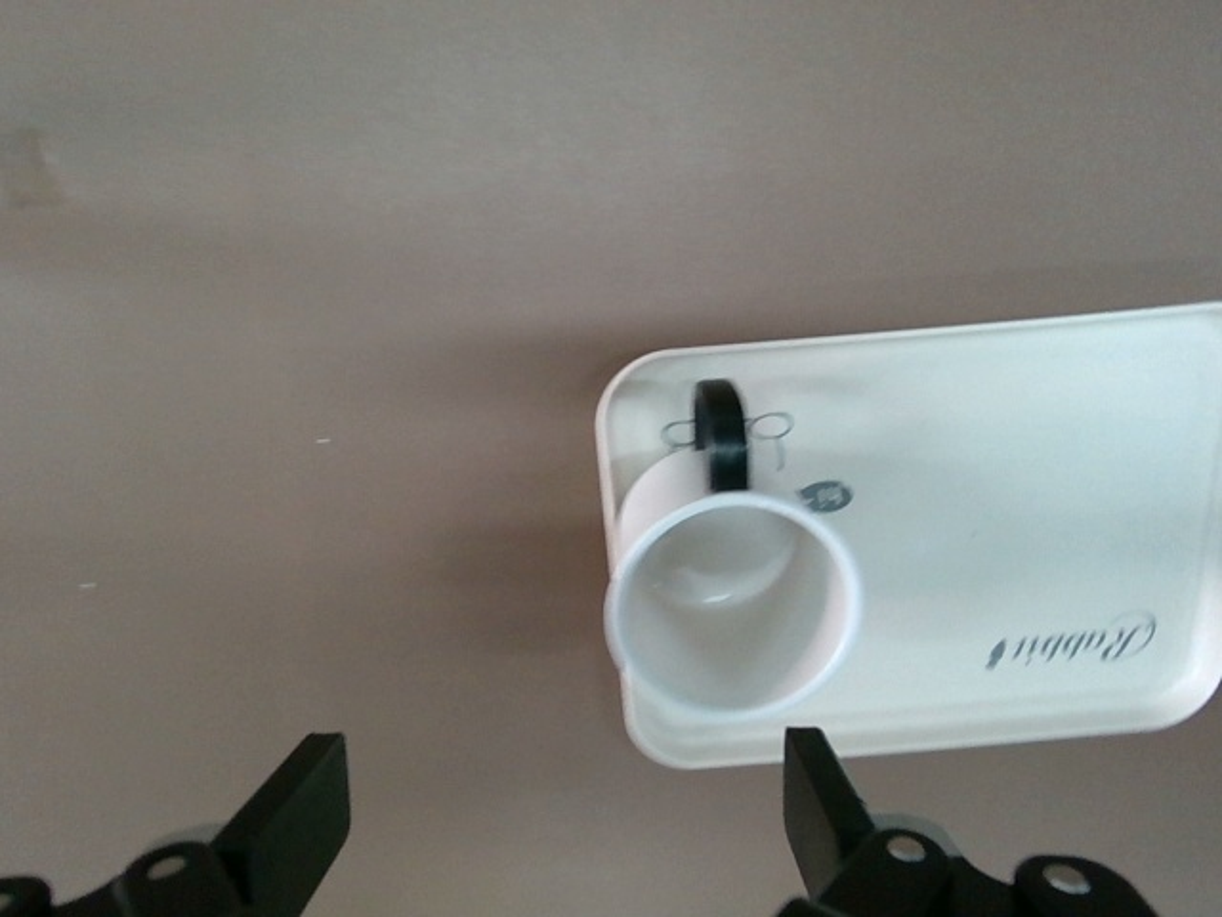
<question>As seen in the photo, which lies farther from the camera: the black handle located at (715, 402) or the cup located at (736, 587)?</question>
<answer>cup</answer>
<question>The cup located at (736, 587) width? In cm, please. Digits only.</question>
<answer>8.8</answer>
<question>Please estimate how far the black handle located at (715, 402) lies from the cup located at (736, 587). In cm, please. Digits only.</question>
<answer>12.3</answer>
